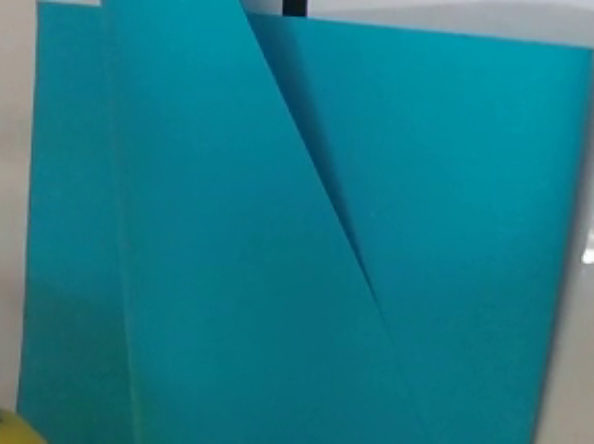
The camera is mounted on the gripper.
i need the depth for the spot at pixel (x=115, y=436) About 129 mm from the camera.
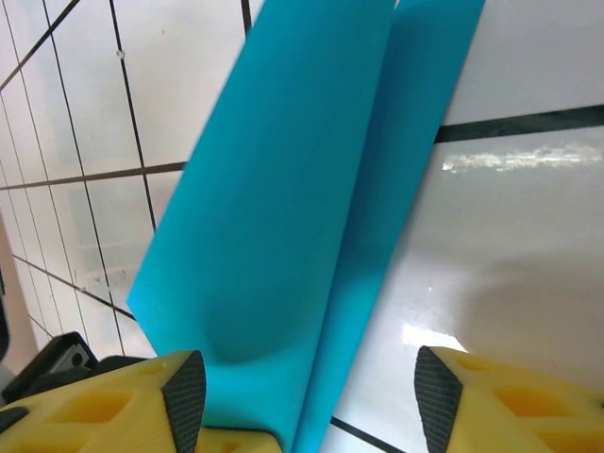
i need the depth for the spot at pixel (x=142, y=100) About 185 mm from the camera.
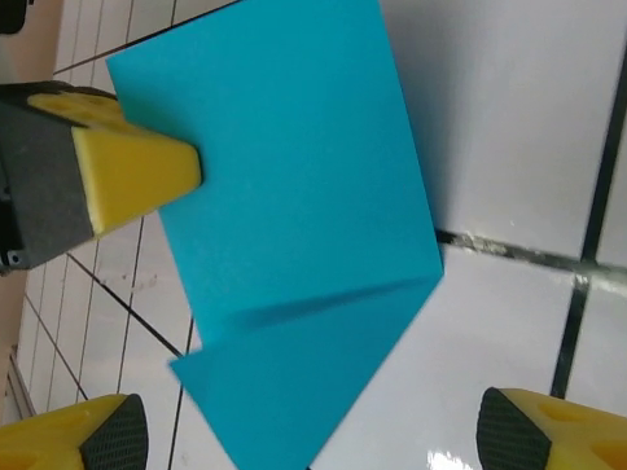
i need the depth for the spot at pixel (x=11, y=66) About 201 mm from the camera.
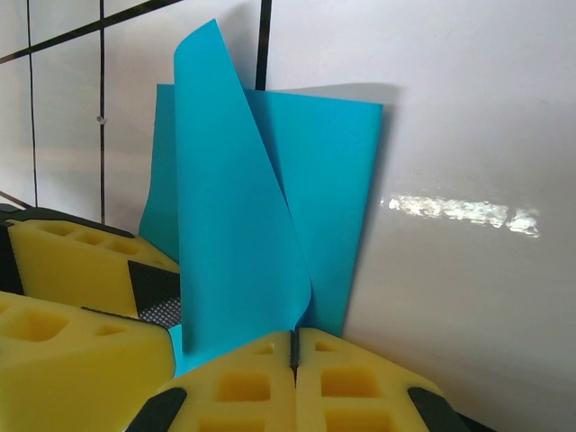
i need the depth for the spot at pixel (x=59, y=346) About 71 mm from the camera.
